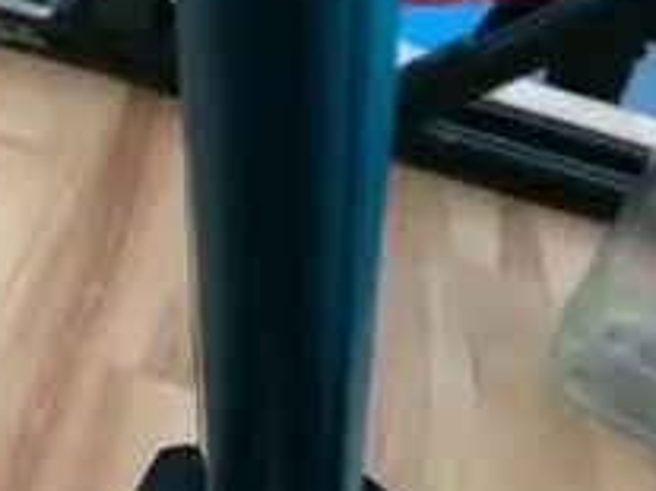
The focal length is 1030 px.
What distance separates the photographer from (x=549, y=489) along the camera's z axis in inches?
14.10

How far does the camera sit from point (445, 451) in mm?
355

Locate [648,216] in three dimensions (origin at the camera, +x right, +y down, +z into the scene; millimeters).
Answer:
(114, -9, 397)

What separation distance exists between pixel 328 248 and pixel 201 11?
0.048 ft

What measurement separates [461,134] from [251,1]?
503 millimetres

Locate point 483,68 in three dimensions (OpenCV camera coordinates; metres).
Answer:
(0.073, -0.086, 0.530)

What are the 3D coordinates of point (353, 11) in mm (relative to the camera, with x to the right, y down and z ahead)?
(1, -12, 53)

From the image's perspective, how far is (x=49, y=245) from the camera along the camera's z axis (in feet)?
1.251

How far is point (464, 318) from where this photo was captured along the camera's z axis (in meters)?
0.433

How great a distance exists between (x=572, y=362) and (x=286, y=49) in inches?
14.72

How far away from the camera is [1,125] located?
17.67 inches

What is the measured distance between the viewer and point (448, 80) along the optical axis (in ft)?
1.754

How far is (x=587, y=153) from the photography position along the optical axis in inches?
22.94

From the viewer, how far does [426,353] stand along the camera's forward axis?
40.3cm

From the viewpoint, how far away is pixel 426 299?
1.429 feet

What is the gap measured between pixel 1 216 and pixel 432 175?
23.7 centimetres
